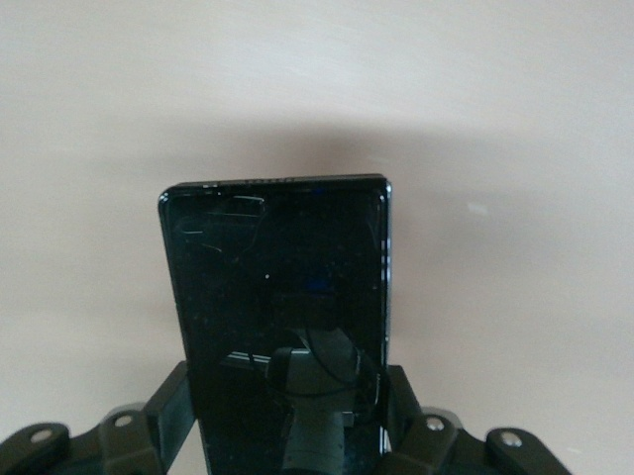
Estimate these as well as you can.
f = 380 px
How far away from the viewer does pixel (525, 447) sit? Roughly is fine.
About 10 cm
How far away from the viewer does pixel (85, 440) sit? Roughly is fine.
About 11 cm
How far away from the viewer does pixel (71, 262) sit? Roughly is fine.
About 22 cm
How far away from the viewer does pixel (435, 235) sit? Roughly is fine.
About 20 cm
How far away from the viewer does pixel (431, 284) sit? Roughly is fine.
About 21 cm
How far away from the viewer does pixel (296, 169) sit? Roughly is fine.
About 19 cm
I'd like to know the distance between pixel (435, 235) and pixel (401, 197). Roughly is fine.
About 3 cm
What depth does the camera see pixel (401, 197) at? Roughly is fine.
About 20 cm
